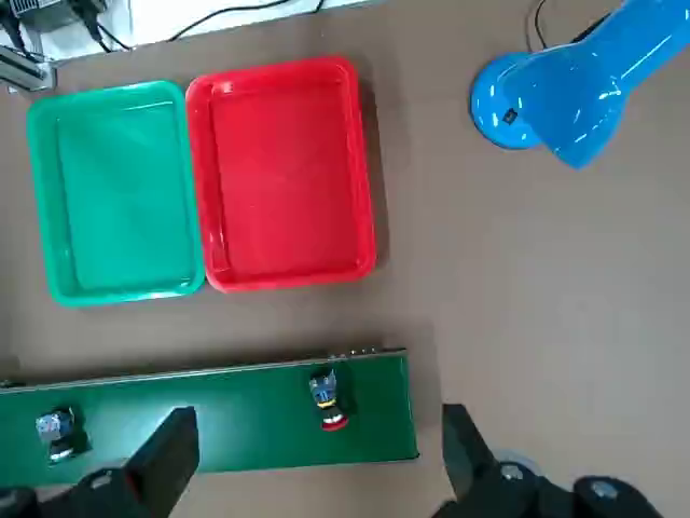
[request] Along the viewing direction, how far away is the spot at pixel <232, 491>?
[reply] Roughly 69 cm
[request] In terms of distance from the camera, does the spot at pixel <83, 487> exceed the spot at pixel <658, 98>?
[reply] Nope
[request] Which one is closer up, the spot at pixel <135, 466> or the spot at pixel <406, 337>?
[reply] The spot at pixel <135, 466>
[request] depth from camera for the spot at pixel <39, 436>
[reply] Roughly 64 cm
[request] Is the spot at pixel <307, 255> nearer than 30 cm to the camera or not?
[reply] Nope
